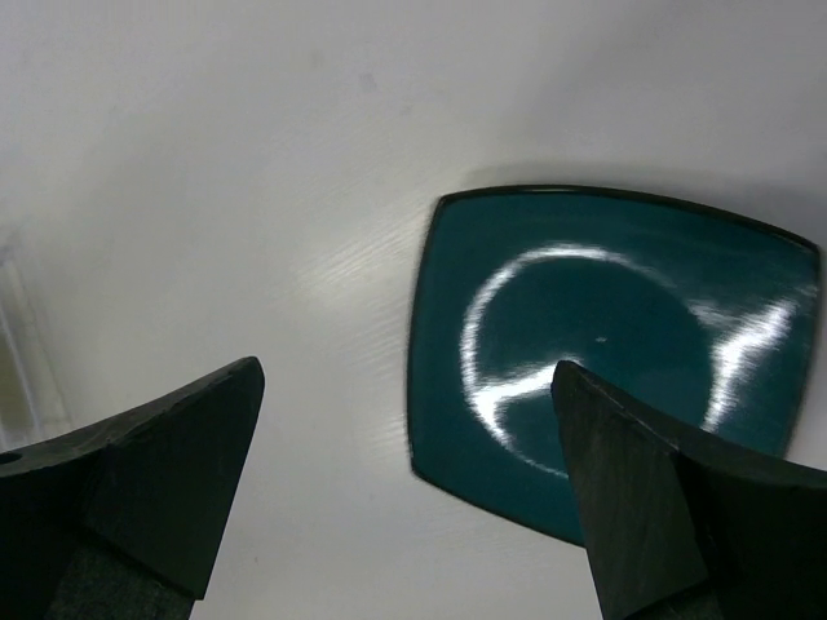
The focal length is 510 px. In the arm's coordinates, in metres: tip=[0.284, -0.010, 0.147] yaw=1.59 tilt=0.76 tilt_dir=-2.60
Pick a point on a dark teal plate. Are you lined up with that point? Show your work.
Dark teal plate: pixel (681, 300)
Going straight down, the gripper lands at: (518, 292)
Offset right in the image ≈ 0.074 m
Offset up in the image ≈ 0.003 m
Image right, in the arm's axes = (cos(yaw), sin(yaw)) = (cos(1.59), sin(1.59)) = (-0.019, 1.000)
Image up, in the arm's axes = (-sin(yaw), cos(yaw)) = (-1.000, -0.019)
Move = offset right × image right + offset up × image up = 0.074 × (-0.019, 1.000) + 0.003 × (-1.000, -0.019) = (-0.004, 0.074) m
Target = tip + move = (0.284, -0.010) + (-0.004, 0.074) = (0.280, 0.064) m
Length of the move = √((-0.004)² + 0.074²) = 0.074 m
Lined up (within 0.02 m)? 0.074 ≥ 0.02, so no
